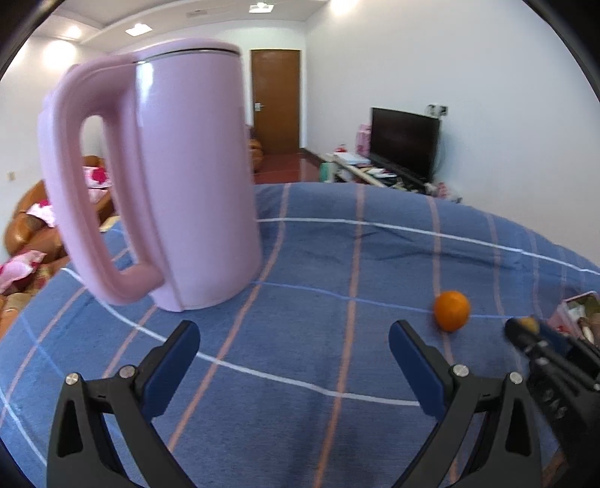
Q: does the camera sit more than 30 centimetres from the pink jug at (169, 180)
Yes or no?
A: No.
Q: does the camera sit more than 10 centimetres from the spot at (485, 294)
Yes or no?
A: Yes.
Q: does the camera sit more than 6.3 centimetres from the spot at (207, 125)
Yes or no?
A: Yes.
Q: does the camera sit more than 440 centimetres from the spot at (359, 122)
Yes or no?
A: No.
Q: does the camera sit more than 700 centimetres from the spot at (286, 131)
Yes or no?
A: No.
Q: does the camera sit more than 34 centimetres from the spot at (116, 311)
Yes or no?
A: No.
